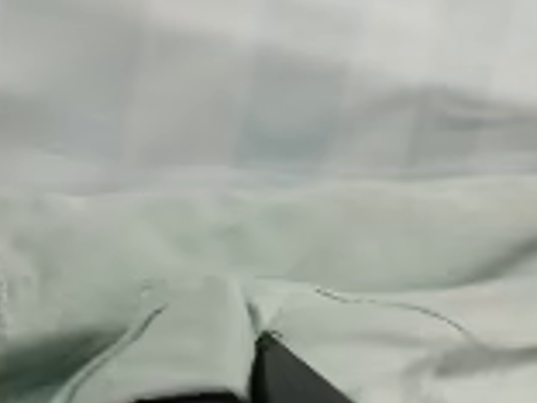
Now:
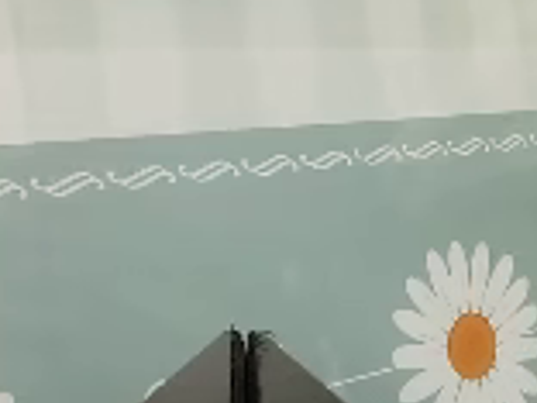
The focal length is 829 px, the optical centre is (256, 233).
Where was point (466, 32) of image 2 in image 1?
out of view
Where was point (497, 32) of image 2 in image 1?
out of view
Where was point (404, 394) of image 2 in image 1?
out of view
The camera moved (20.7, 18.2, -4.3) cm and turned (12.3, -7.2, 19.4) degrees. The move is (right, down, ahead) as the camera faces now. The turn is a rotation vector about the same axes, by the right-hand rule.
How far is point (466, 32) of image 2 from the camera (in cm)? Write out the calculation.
In image 1: out of view, so can't triangulate
Depth ~ 48.2 cm
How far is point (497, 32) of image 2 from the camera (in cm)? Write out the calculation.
In image 1: out of view, so can't triangulate
Depth ~ 49.5 cm
